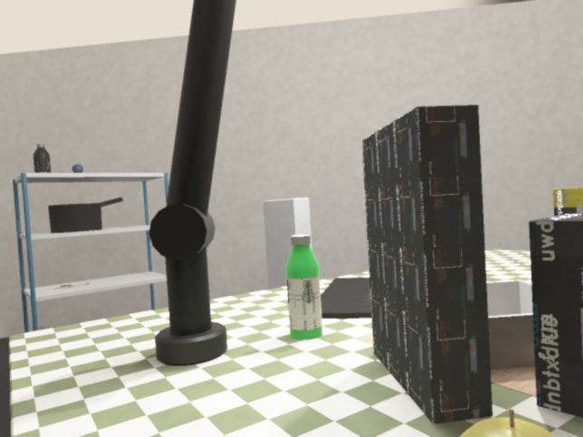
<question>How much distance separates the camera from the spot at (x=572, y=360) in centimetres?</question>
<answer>About 37.5 centimeters.</answer>
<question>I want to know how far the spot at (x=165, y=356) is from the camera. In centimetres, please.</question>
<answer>About 58.3 centimeters.</answer>
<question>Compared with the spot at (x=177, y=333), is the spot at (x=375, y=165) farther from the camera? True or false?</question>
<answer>False.</answer>
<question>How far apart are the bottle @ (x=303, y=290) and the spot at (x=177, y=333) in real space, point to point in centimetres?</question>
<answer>About 18.5 centimeters.</answer>
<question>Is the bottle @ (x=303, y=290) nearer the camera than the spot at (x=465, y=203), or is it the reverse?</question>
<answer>The spot at (x=465, y=203).</answer>
